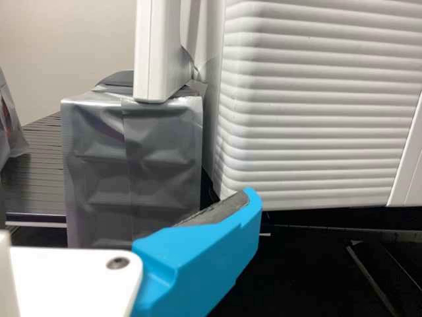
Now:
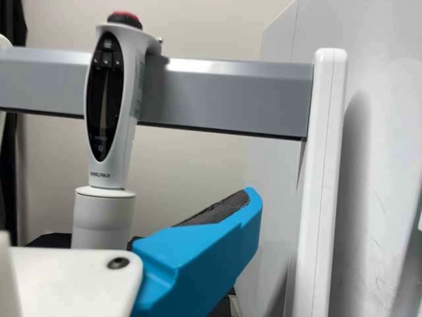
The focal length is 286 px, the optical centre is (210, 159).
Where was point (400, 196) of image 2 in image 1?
out of view
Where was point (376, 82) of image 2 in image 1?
out of view
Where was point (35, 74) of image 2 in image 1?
out of view
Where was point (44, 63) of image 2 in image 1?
out of view
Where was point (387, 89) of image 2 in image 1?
out of view
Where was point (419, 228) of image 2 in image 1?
out of view
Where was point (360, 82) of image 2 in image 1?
out of view
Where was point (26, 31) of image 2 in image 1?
out of view
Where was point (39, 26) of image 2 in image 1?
out of view
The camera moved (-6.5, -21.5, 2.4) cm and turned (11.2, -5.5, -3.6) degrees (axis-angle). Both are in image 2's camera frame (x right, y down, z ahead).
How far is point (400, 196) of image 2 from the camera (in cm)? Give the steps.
Same point in image 1: out of view, so can't triangulate
Depth ≈ 16.2 cm
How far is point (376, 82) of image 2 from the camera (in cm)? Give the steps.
Same point in image 1: out of view, so can't triangulate
Depth ≈ 18.9 cm
